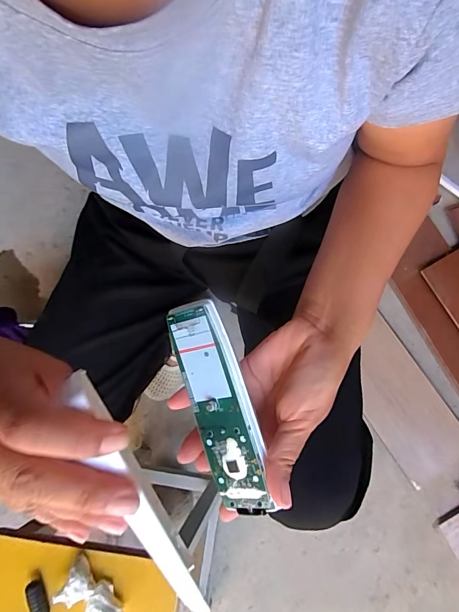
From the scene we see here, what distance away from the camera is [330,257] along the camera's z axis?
30.8cm

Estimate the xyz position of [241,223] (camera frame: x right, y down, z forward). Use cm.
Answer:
(1.5, -8.5, 36.1)

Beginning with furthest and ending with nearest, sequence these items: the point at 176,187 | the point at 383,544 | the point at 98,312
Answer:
the point at 383,544 > the point at 98,312 > the point at 176,187

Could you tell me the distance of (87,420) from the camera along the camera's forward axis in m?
0.19

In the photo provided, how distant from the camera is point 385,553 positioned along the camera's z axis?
80.8 cm

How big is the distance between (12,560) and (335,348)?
0.46 meters

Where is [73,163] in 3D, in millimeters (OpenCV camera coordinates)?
(-104, -101, 266)

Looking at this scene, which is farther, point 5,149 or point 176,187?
point 5,149

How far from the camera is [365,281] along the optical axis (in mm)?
287

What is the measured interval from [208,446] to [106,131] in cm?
23.0

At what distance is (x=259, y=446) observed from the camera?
27.0 cm

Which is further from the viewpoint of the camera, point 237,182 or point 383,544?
point 383,544

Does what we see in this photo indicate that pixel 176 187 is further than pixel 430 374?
No

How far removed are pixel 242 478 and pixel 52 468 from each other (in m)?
0.14

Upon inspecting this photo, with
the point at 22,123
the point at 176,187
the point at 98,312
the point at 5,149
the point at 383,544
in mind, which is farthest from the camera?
the point at 5,149

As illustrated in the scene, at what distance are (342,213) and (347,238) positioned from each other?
0.130ft

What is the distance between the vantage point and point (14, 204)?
1036 millimetres

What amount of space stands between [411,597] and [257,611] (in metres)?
0.33

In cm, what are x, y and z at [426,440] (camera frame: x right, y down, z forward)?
(45.5, 29.9, 81.2)

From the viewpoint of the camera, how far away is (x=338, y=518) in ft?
1.36

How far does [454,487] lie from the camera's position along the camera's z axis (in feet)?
2.60

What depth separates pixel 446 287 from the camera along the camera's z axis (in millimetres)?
808

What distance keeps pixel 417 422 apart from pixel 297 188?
0.75m
